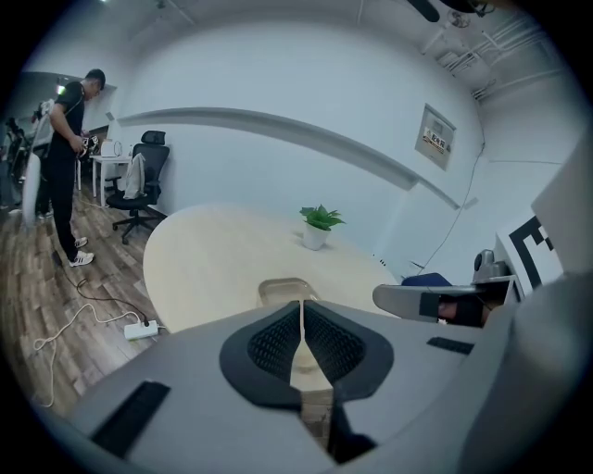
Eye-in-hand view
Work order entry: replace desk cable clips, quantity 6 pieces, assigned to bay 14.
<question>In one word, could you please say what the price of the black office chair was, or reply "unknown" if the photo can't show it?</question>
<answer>Unknown</answer>
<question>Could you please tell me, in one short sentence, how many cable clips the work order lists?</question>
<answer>The work order lists 6 pieces.</answer>
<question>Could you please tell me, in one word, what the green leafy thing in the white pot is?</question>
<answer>Plant</answer>
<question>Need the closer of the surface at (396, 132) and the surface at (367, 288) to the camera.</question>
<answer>surface at (367, 288)</answer>
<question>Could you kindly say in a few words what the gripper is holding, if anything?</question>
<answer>Nothing; it appears to be empty.</answer>
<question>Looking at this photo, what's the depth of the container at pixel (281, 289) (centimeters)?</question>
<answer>25.4</answer>
